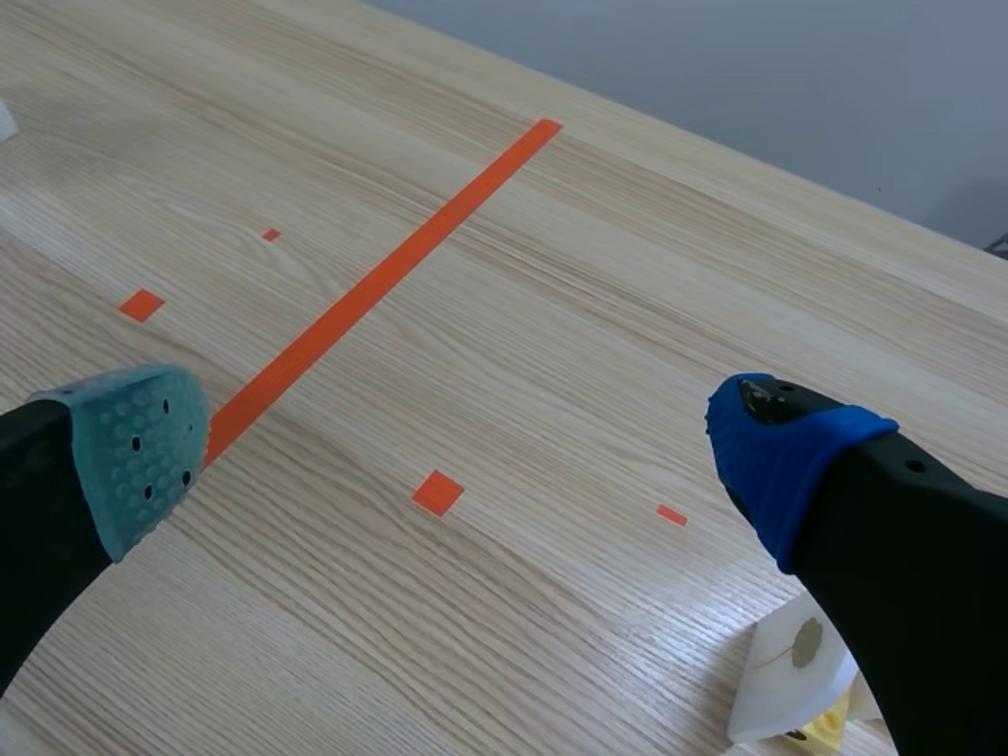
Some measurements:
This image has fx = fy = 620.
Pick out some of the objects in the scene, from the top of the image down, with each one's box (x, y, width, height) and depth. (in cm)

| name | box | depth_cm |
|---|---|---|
| white object | [0, 101, 17, 42] | 43.1 |
| orange tape strip | [203, 120, 358, 346] | 34.5 |
| orange tape square | [118, 288, 47, 35] | 36.1 |
| orange tape square | [413, 471, 52, 46] | 31.1 |
| white object | [728, 594, 130, 149] | 22.9 |

